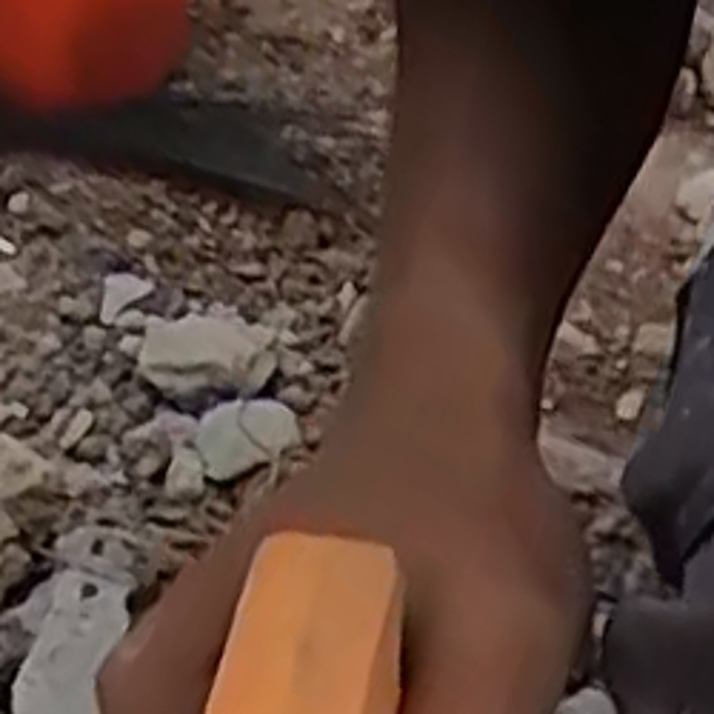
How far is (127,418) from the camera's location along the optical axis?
816 millimetres

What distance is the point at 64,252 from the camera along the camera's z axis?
92.0cm

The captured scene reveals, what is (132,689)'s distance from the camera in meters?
0.236

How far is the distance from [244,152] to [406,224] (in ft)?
2.140

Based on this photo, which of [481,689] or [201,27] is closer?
[481,689]

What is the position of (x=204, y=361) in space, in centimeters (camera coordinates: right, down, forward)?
(-7.9, 0.2, 81.5)

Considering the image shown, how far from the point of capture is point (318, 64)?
102.9 cm

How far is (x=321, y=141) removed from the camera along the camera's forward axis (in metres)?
0.979

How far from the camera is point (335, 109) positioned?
999 mm

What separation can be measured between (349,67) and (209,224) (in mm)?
164

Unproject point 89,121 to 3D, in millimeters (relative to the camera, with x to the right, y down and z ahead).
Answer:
(-168, -148, 1001)

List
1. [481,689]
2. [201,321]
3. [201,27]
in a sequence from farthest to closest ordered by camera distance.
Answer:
1. [201,27]
2. [201,321]
3. [481,689]

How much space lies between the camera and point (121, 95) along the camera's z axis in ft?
3.348

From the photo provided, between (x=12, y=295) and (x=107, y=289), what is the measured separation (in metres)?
0.054

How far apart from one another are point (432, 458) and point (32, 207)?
0.723 meters

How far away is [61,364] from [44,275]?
0.080 metres

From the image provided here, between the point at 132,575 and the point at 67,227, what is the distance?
277mm

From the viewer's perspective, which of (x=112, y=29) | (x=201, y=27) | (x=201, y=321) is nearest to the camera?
(x=201, y=321)

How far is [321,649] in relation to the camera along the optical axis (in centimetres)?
21.9

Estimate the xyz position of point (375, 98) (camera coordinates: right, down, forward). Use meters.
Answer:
(0.011, -0.162, 1.010)

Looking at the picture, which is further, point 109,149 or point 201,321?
point 109,149

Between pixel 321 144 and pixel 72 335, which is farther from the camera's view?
pixel 321 144

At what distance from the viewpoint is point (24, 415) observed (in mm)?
827
